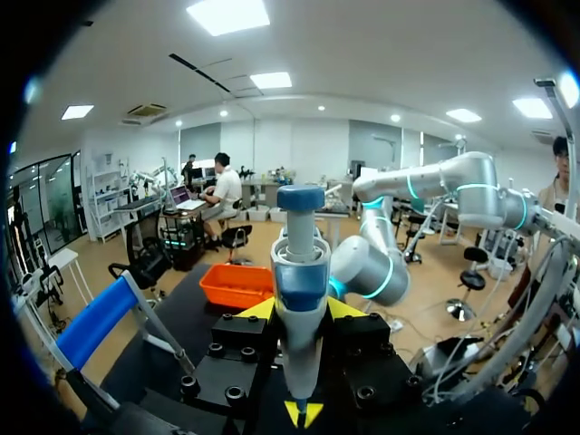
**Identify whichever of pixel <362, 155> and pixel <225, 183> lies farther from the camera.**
Of pixel <362, 155> and pixel <225, 183>, the one sitting further away is pixel <362, 155>.

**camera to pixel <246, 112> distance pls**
The depth of pixel <246, 112> is 13.8 ft.

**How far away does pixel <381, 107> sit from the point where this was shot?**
By my estimate, pixel <381, 107> is 10.4 ft from the camera.

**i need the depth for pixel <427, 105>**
By my estimate, pixel <427, 105> is 8.5 ft from the camera.

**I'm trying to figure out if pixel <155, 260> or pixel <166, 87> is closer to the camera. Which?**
Looking at pixel <155, 260> and pixel <166, 87>, what sits nearer the lens is pixel <155, 260>.

